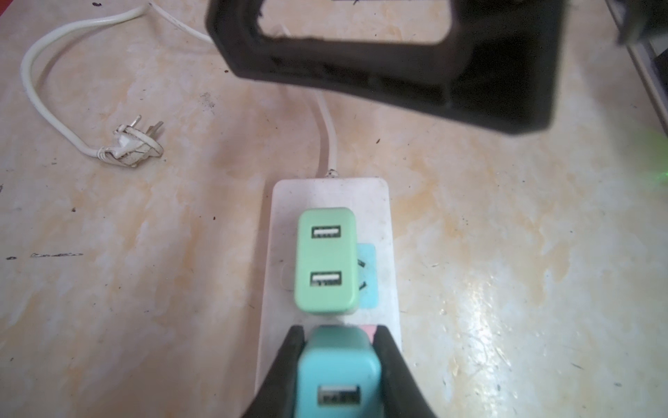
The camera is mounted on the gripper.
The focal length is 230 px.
### How far off is the point at <591, 297> from the held teal plug at pixel <339, 372>? Answer in a sentence.
The straight-line distance between the held teal plug at pixel <339, 372> and the point at <591, 297> is 188 mm.

### the camera and the point at <526, 191> more than 300 mm apart?
no

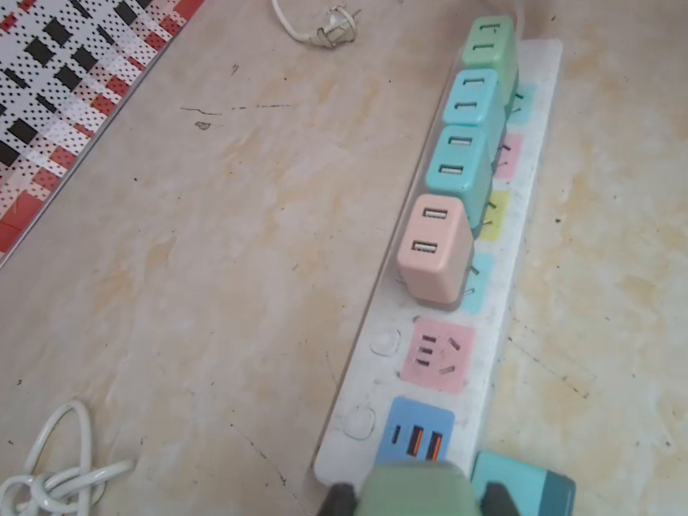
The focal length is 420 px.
### How far off is the power strip at pixel <375, 376> from the pink plug at pixel <433, 250>? Answer in a sentence.
The straight-line distance between the pink plug at pixel <433, 250> and the power strip at pixel <375, 376> is 75 mm.

### the camera and the power strip at pixel <375, 376> more than 480 mm apart?
no

